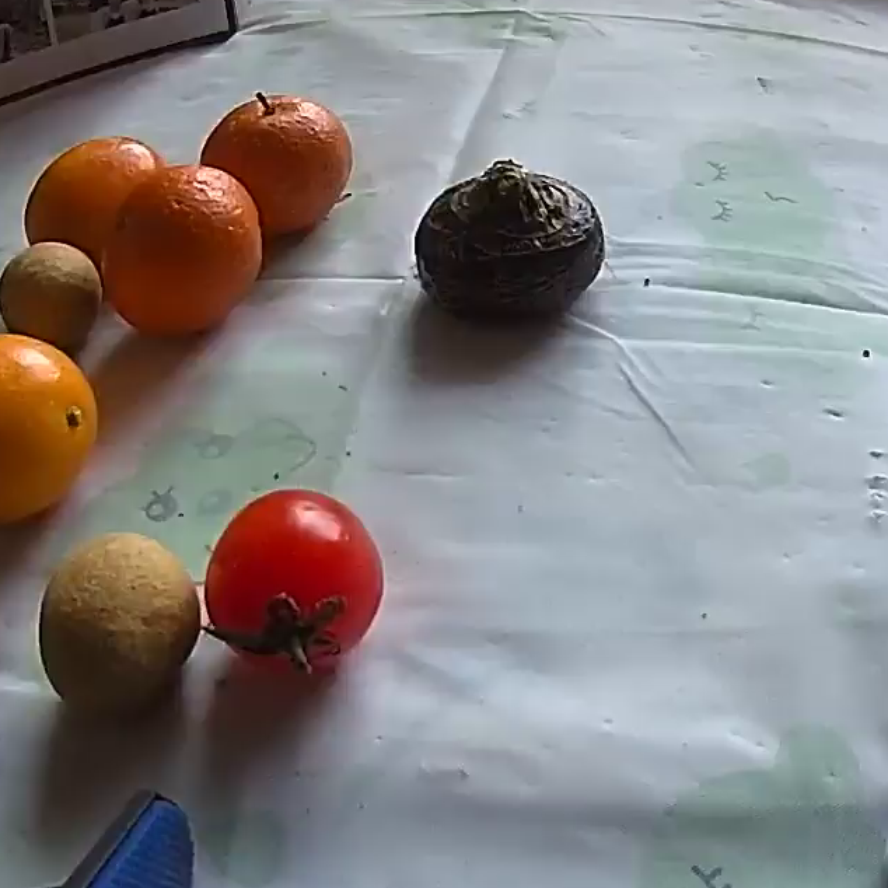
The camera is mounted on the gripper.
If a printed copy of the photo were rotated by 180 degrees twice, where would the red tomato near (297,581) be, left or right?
left

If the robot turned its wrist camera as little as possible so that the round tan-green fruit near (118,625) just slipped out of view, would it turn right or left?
right

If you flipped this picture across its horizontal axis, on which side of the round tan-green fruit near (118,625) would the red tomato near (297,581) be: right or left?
right

